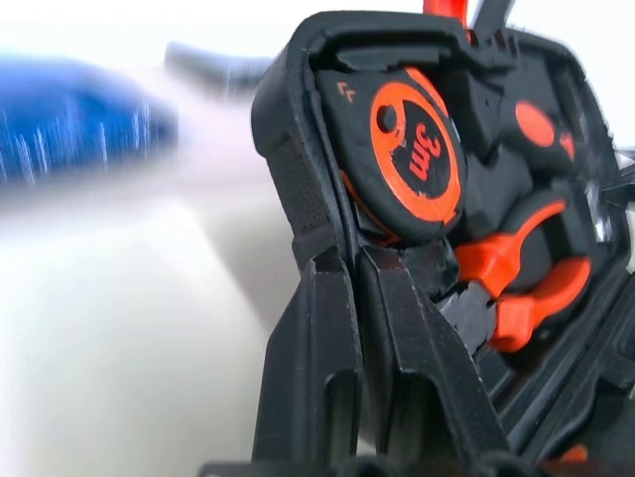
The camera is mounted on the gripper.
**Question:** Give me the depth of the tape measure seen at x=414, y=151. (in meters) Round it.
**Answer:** The camera is 0.12 m from the tape measure seen at x=414, y=151.

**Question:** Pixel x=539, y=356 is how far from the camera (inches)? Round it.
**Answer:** About 6 in from the camera.

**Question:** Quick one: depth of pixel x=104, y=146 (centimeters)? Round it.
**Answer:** Its depth is about 25 cm.

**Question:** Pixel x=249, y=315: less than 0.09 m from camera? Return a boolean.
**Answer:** false

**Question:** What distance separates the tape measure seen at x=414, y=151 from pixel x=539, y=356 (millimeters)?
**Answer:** Just about 97 mm.

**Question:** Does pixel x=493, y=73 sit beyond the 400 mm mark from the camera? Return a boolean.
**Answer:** false

